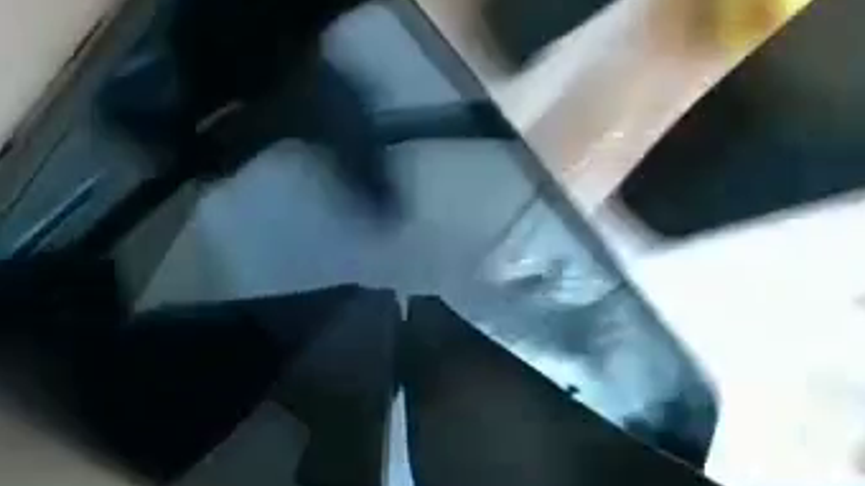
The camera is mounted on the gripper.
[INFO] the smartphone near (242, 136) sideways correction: 22 mm to the left
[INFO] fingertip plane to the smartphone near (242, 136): 20 mm
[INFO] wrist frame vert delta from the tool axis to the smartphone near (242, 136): 23 mm up
